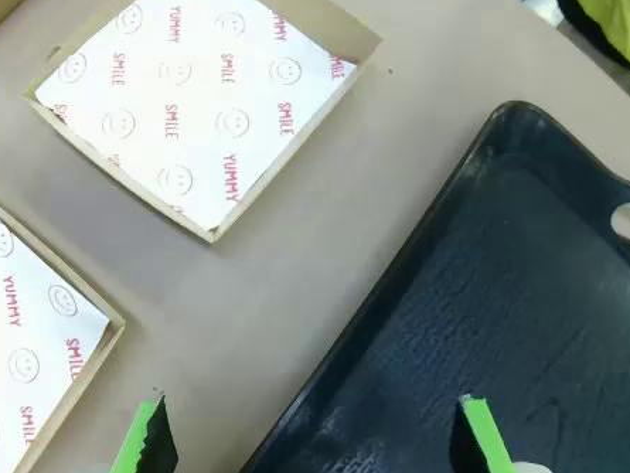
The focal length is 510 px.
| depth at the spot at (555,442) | 0.25 meters |
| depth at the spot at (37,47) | 0.26 meters |
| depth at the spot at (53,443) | 0.22 meters |
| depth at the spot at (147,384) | 0.23 meters |
